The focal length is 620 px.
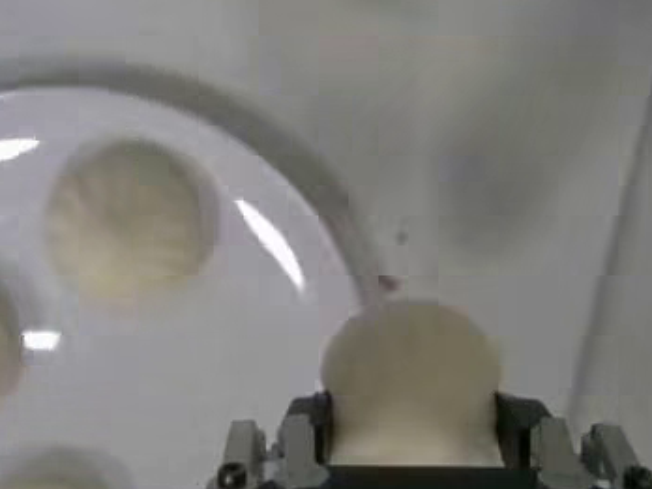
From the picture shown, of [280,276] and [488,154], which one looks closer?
[280,276]

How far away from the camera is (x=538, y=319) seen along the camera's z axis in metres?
0.427

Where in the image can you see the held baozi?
[411, 383]

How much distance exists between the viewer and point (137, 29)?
37.5 cm

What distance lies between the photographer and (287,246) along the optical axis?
1.227ft

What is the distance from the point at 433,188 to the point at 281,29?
0.140 metres

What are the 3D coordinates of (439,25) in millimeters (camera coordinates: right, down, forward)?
(77, -147, 409)

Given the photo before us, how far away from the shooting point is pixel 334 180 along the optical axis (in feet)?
1.305

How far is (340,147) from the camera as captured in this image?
0.398m

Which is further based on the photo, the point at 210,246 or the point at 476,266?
the point at 476,266

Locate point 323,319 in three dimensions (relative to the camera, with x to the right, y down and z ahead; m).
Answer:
(-0.001, 0.046, 0.380)

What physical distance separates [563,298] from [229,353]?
0.778 ft

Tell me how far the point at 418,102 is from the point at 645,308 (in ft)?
0.696

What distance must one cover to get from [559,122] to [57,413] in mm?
376

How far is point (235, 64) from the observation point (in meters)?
0.385

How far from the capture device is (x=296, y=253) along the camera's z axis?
1.228 feet

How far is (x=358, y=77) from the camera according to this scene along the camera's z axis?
400mm
